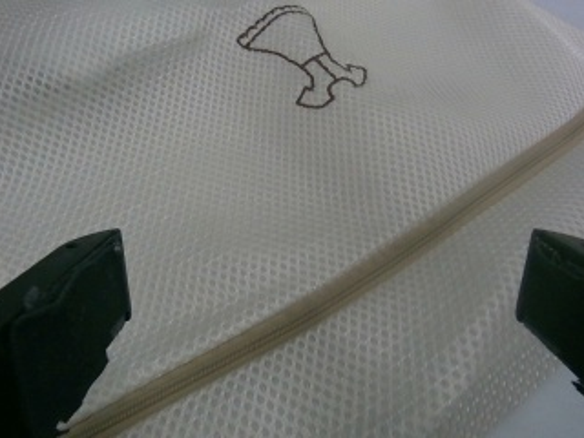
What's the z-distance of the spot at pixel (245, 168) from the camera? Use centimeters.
approximately 19.0 centimeters

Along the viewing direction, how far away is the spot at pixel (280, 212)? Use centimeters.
approximately 17.8 centimeters

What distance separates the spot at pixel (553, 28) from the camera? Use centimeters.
approximately 26.8 centimeters

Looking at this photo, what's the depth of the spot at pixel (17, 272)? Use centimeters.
approximately 15.3 centimeters

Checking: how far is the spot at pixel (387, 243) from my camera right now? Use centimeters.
approximately 17.0 centimeters

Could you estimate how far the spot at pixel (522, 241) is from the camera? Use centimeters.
approximately 16.9 centimeters

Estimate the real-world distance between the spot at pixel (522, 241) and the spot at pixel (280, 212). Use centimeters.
approximately 10.5 centimeters

